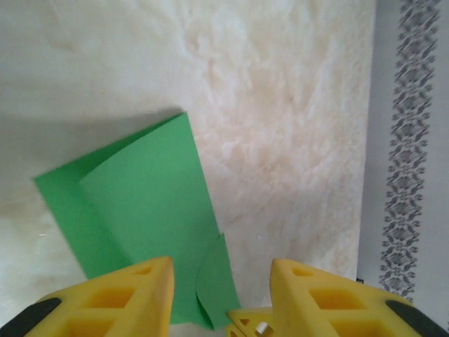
Query: what's the forward distance to the sheet at [140, 203] from the fingertips along the gripper's axis
Round it.
Result: Estimated 7cm.
Query: Side offset from my fingertips to the sheet at [140, 203]? Round it.
Result: About 5cm left, I think.
